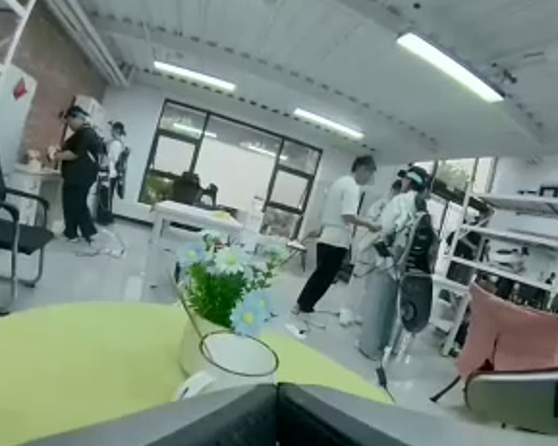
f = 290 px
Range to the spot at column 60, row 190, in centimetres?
332.5 cm
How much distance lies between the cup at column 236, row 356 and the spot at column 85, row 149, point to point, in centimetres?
357.9 cm
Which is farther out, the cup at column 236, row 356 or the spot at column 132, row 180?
The spot at column 132, row 180
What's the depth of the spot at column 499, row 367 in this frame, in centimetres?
140.8 cm
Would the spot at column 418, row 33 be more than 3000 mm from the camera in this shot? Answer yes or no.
No
